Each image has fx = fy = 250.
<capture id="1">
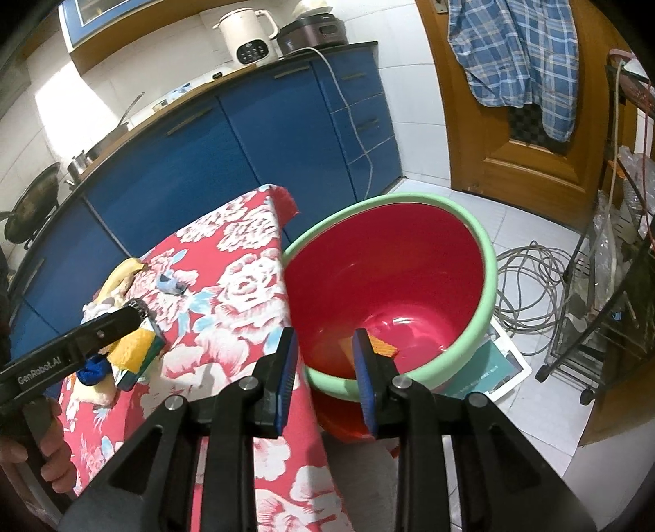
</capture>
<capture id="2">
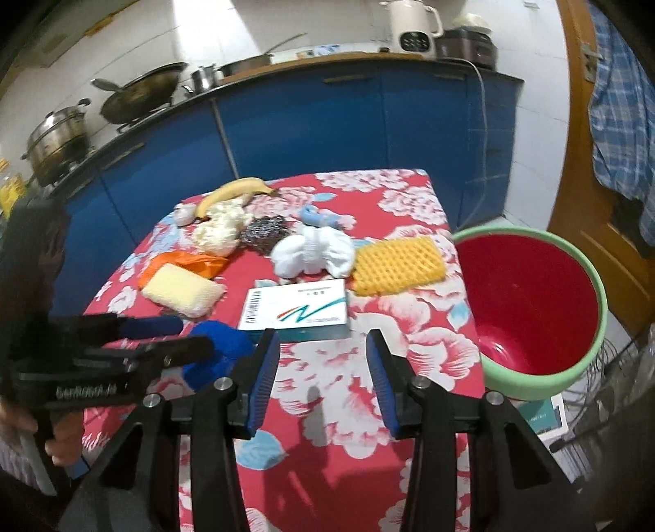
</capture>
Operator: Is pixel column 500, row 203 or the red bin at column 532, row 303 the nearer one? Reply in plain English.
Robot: Of pixel column 500, row 203 and the red bin at column 532, row 303, nearest the camera position is the red bin at column 532, row 303.
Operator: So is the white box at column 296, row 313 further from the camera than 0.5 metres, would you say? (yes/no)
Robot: No.
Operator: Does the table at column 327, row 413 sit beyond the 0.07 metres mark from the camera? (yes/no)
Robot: Yes.
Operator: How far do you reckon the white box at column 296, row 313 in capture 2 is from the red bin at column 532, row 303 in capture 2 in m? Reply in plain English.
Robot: The vector from the white box at column 296, row 313 in capture 2 to the red bin at column 532, row 303 in capture 2 has a length of 0.374 metres.
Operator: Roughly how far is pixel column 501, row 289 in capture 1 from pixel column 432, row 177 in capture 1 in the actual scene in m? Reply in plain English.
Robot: Measured point to point, pixel column 501, row 289 in capture 1 and pixel column 432, row 177 in capture 1 are 0.729 metres apart.
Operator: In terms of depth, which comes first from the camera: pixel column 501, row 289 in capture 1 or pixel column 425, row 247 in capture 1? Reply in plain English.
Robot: Of pixel column 425, row 247 in capture 1 and pixel column 501, row 289 in capture 1, the one nearer the lens is pixel column 425, row 247 in capture 1.
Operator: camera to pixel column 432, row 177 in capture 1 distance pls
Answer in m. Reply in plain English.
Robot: The distance between the lens and pixel column 432, row 177 in capture 1 is 1.172 metres.
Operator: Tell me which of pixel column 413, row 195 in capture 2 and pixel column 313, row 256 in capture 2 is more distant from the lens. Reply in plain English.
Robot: Between pixel column 413, row 195 in capture 2 and pixel column 313, row 256 in capture 2, the object deeper in the scene is pixel column 413, row 195 in capture 2.
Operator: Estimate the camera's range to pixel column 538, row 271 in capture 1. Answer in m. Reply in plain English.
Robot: The camera is separated from pixel column 538, row 271 in capture 1 by 0.674 metres.
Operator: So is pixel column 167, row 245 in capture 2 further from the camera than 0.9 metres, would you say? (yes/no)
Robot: No.
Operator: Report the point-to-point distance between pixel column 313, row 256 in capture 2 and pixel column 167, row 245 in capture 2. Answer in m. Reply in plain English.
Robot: Going straight from pixel column 313, row 256 in capture 2 to pixel column 167, row 245 in capture 2 covers 0.312 metres.
